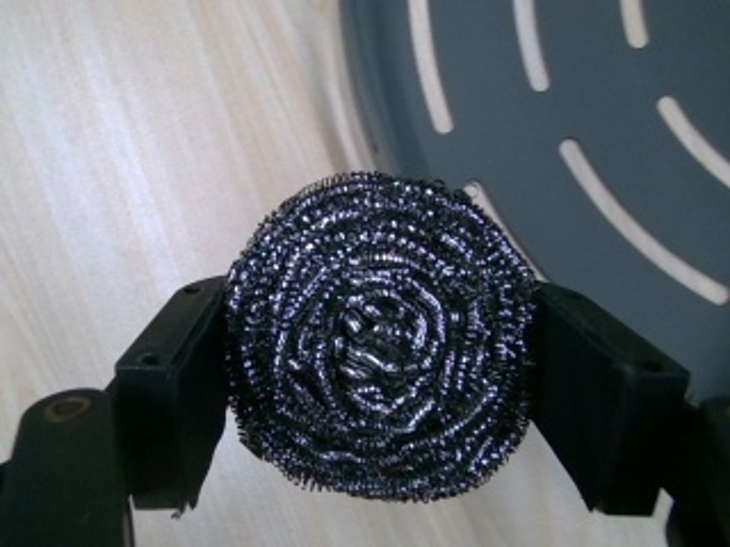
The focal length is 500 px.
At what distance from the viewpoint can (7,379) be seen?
0.189 m

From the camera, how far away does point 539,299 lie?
0.082 metres

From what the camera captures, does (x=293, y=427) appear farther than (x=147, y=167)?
No

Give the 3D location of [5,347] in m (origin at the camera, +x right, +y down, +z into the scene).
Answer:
(-0.146, 0.030, 0.189)

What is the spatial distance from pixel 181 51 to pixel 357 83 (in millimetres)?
71

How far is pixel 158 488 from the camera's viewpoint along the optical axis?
62 millimetres

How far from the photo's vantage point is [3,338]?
0.188 metres

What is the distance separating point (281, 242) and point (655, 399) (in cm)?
5.3

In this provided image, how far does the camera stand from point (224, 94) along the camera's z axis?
0.626 feet

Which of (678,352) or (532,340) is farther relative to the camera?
(678,352)

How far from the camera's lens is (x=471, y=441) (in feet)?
0.243

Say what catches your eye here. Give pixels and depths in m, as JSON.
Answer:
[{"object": "round steel-wool scourer", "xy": [379, 331], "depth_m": 0.071}, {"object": "slotted tray floor", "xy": [642, 137], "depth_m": 0.198}]

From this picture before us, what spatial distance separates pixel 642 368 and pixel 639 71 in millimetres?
176

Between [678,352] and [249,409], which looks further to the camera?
[678,352]

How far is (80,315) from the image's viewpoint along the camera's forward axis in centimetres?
19.0

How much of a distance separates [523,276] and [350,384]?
0.102 ft

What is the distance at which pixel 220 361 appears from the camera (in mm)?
76

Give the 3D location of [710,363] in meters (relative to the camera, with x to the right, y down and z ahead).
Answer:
(0.133, 0.035, 0.201)
